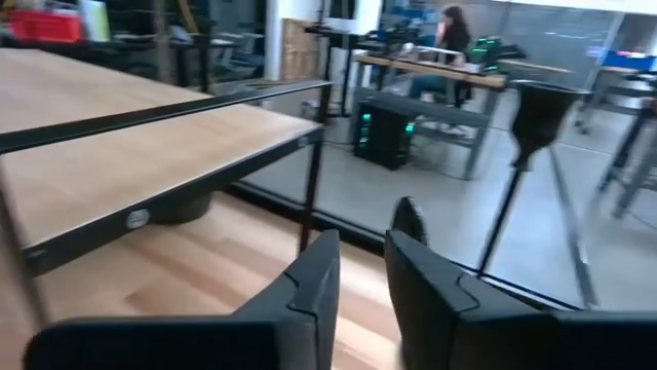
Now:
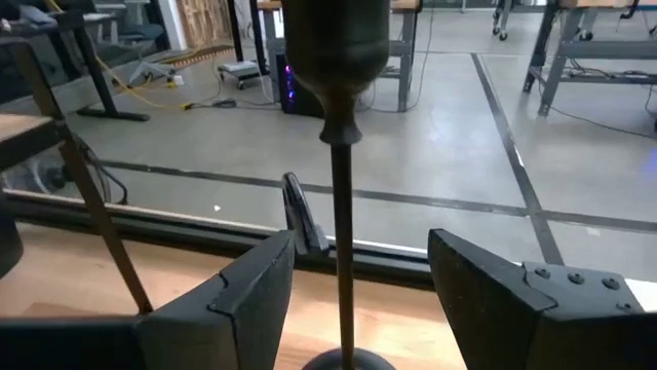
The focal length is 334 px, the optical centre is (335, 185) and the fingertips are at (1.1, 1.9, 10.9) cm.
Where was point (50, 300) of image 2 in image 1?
[230, 236]
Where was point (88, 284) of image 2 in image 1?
[239, 227]
